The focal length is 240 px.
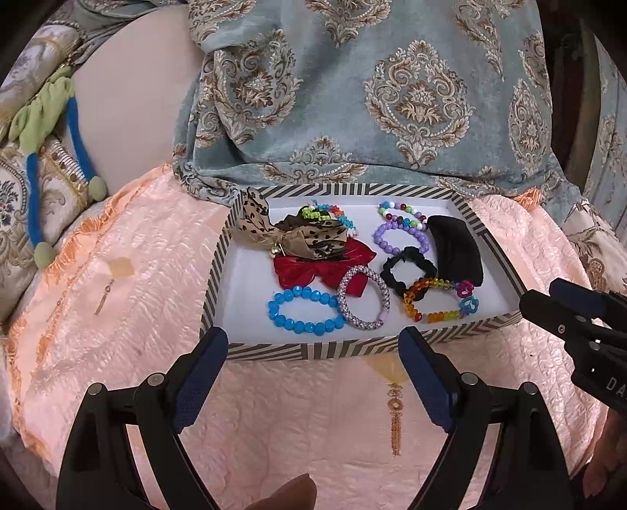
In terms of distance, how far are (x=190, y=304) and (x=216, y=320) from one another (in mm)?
48

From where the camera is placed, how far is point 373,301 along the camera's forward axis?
0.23 metres

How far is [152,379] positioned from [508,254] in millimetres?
418

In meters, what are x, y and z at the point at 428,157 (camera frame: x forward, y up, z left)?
(0.373, 0.193, -0.208)

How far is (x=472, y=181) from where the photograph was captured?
38.6cm

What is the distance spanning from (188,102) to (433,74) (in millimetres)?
463

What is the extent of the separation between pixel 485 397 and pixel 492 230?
14.71 inches

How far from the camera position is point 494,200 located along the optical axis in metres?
0.35

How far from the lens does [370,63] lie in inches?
12.32

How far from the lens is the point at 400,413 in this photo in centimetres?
15.4

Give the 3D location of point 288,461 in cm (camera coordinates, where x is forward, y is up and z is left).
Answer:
(12.8, -14.1, 1.8)

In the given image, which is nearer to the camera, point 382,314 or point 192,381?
point 192,381

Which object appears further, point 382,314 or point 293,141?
point 293,141

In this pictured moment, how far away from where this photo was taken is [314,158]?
389mm

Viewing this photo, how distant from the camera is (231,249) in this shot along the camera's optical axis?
0.26 m

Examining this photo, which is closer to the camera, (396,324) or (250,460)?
(250,460)

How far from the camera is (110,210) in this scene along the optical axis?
0.37 metres

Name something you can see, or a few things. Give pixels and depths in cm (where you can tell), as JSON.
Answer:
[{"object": "striped tray", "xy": [220, 271], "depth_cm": 22.7}, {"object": "blue bead bracelet", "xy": [304, 310]}, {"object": "black scrunchie", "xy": [408, 267], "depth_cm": 26.2}]
